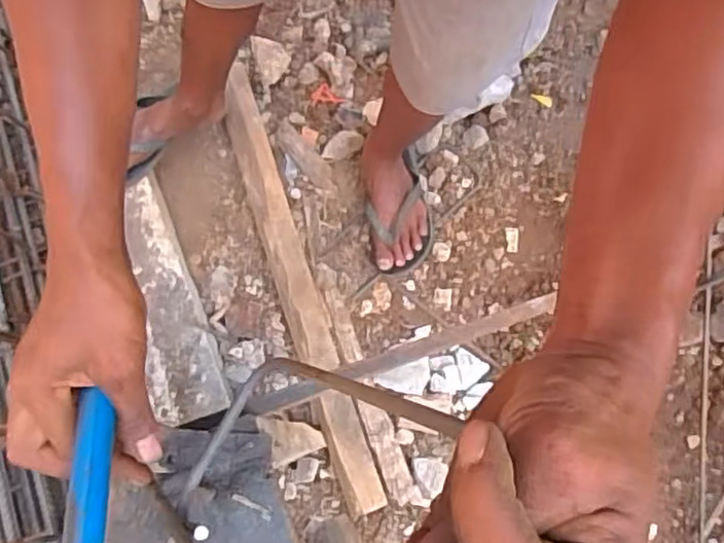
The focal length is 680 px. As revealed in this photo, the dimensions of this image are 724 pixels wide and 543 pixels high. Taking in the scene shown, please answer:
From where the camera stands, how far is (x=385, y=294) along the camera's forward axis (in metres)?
1.295

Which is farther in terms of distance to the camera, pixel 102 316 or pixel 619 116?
pixel 102 316

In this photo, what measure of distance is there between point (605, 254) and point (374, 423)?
95.8 cm

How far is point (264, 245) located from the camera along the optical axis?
1.281 meters

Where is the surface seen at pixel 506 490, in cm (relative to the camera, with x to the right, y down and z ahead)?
(4.2, 6.4, 19.9)

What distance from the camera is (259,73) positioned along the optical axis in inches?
54.06

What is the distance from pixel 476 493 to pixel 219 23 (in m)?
0.942

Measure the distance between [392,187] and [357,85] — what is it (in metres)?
0.257

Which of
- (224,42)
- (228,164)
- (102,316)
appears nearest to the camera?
(102,316)

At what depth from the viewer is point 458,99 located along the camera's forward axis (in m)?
0.820

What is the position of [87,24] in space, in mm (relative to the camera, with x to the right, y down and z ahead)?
(-153, -138, 382)

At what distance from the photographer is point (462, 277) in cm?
128.5

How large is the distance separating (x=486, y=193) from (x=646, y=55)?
1.001 m

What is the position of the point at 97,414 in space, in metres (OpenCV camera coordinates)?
(-0.160, 0.087, 0.413)

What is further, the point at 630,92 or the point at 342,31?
the point at 342,31

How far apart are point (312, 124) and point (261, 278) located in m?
0.322

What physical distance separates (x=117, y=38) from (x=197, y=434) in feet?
0.876

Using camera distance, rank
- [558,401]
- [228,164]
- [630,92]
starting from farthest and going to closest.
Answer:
[228,164] → [630,92] → [558,401]

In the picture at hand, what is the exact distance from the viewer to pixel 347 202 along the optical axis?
1333mm

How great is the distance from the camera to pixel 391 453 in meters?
1.190

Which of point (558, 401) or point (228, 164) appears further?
point (228, 164)

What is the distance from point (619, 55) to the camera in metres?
0.321

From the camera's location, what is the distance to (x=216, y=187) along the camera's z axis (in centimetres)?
135.7
